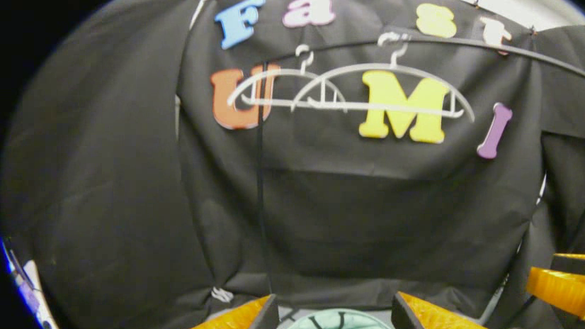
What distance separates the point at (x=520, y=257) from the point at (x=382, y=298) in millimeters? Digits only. 815
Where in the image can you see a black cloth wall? (x=347, y=225)
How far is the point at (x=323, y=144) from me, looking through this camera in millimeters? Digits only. 828
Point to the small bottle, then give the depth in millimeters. not in the image
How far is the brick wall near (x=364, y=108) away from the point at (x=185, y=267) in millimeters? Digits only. no brick wall in view
